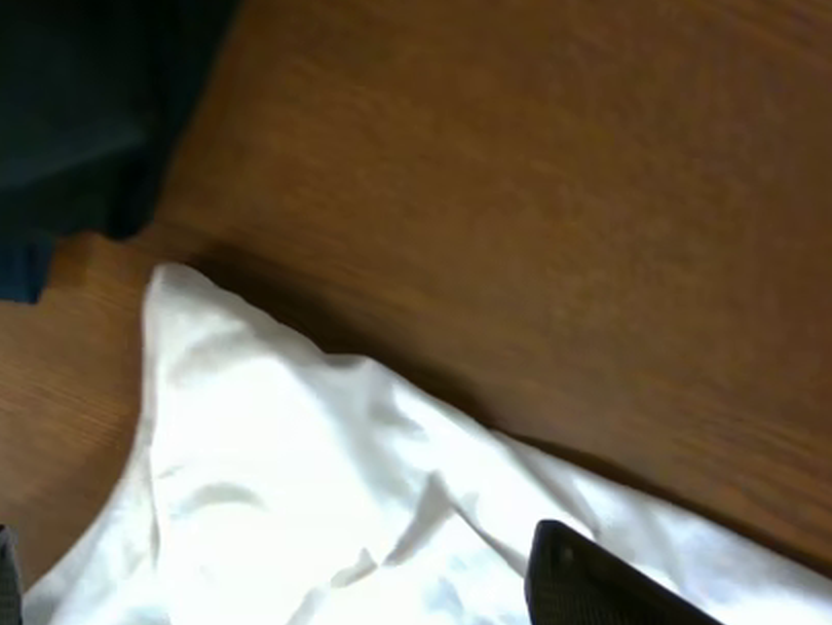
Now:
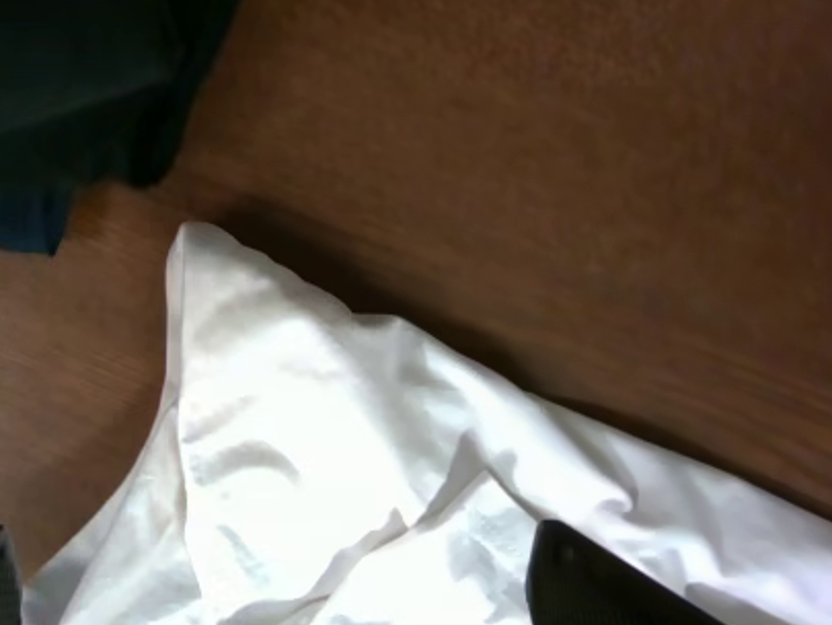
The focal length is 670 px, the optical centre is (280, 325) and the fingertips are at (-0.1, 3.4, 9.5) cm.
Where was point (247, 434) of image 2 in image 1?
[219, 472]
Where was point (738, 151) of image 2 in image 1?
[691, 201]
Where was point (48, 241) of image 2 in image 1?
[30, 290]
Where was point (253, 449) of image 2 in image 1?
[225, 486]
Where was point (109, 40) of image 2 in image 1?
[86, 109]
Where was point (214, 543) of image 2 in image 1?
[187, 578]
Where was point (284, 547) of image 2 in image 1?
[256, 583]
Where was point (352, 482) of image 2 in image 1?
[321, 514]
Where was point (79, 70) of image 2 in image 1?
[57, 137]
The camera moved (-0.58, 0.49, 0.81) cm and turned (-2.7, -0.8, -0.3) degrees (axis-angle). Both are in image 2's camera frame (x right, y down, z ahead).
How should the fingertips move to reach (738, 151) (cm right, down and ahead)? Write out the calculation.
In image 1: (691, 201)
Lens distortion: small
Corrected for the turn = (691, 201) rotated by (2.7, 0.8, 0.3) degrees = (709, 169)
Shift in x = 709 − 738 = -29 px
Pixels from centre = 709 − 280 = 429 px
Depth = (focal length × move right − pixels from centre × move ahead) / shift = (670 × (-0.58) − 429 × 0.81) / (-29) = (-388.6 − 347.49) / (-29) = -736.09 / (-29) = 25.4 cm
Right of the camera ≈ 17.6 cm
Down from the camera ≈ -6.7 cm
Offset = (right, down, depth) − fingertips = (17.6, -6.7, 25.4) − (-0.1, 3.4, 9.5) = (17.7, -10.1, 15.9) cm
Between the fingers? no
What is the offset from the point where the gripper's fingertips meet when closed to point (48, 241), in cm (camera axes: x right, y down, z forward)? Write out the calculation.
In image 1: (30, 290)
Lens distortion: small
Corrected for the turn = (30, 290) rotated by (2.7, 0.8, 0.3) degrees = (40, 257)
Shift in y = 257 − 241 = 16 px
Pixels from centre = 257 − 325 = -68 px
Depth = (focal length × move down − pixels from centre × move ahead) / shift = (670 × 0.49 − (-68) × 0.81) / 16 = (328.3 − (-55.08)) / 16 = 383.38 / 16 = 24.0 cm
Right of the camera = (x − centre x) × depth / focal length = (48 − 280) × 24.0 / 670 = -8.3 cm
Down from the camera = (y − centre y) × depth / focal length = (241 − 325) × 24.0 / 670 = -3.0 cm
Offset = (right, down, depth) − fingertips = (-8.3, -3.0, 24.0) − (-0.1, 3.4, 9.5) = (-8.2, -6.4, 14.5) cm
Between the fingers? no
